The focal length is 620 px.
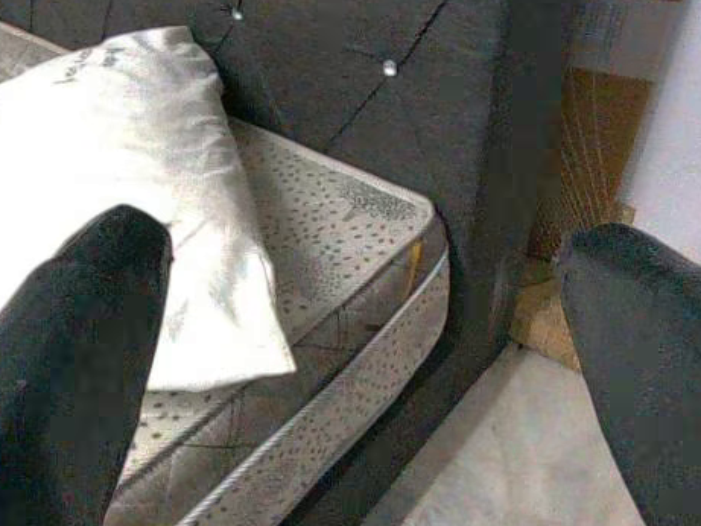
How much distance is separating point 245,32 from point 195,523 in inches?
23.54

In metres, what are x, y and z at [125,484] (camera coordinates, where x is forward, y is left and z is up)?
(0.485, 0.176, -0.172)

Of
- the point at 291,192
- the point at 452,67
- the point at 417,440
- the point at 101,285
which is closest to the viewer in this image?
the point at 101,285

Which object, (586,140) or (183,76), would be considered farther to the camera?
(586,140)

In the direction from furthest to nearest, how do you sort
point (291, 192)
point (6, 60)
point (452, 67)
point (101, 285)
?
1. point (6, 60)
2. point (291, 192)
3. point (452, 67)
4. point (101, 285)

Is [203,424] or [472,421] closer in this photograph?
[203,424]

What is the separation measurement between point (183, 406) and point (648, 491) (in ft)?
1.634

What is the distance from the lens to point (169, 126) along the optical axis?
61.8cm

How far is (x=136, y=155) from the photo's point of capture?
0.564 m

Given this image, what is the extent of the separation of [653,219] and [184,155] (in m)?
0.795

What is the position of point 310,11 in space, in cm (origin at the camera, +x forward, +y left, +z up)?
(71.2, 4.7, 29.9)

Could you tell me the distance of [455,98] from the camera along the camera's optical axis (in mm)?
649

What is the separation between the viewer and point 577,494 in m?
0.907

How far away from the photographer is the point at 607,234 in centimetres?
9.9

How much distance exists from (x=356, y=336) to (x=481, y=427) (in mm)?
424

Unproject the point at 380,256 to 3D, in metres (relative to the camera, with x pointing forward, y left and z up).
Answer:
(0.684, -0.033, 0.008)

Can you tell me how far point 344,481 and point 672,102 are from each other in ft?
2.335

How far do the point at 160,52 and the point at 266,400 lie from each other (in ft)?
1.513

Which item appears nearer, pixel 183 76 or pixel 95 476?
pixel 95 476

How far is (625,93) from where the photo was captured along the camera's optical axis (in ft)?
3.027

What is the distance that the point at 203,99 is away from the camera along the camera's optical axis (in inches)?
27.31

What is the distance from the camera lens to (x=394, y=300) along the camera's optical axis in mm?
685

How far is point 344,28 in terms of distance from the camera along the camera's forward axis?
0.693 m
